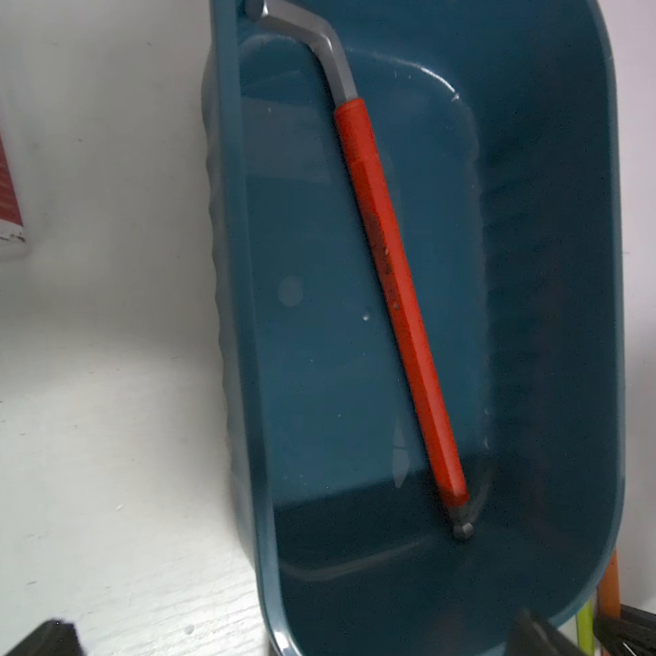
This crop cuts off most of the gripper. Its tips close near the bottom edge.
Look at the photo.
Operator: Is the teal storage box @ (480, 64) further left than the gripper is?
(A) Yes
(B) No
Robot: (B) No
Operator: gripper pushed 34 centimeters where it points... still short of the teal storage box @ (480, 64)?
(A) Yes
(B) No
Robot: (B) No
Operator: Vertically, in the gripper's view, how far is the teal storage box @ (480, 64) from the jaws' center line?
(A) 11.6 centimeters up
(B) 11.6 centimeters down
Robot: (A) 11.6 centimeters up
